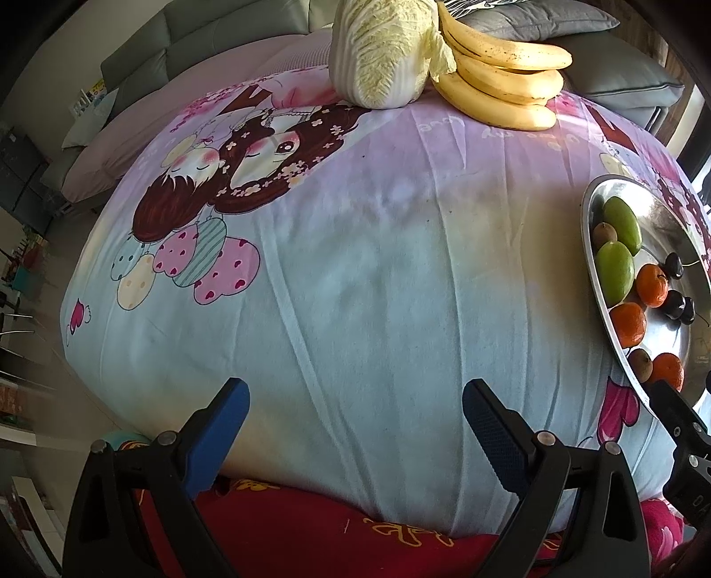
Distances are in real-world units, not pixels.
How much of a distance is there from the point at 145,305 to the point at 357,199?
22.7cm

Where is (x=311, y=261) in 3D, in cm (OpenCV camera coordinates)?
(-3.2, -3.3, 19.7)

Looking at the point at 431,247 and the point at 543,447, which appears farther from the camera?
the point at 431,247

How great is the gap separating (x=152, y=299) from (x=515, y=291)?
31.3cm

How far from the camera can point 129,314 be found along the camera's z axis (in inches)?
8.36

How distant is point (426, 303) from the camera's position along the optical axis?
0.172 meters

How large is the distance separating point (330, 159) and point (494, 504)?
30.6cm

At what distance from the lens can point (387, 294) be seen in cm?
17.9

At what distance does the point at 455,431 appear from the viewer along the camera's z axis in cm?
14.1

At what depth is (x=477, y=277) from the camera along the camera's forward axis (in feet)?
0.563

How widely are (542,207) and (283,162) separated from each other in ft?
0.821

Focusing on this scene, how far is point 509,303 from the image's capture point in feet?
0.528

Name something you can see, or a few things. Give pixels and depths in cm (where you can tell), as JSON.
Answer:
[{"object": "tray", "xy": [593, 267]}, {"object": "cloth", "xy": [356, 267], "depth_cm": 19.0}]

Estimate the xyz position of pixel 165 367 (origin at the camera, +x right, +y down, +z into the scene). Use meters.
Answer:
(-0.161, 0.052, 0.187)

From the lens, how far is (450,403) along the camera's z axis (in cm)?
14.7

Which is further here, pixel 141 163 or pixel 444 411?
pixel 141 163

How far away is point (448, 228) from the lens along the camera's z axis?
0.189m

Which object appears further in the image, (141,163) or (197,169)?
(141,163)
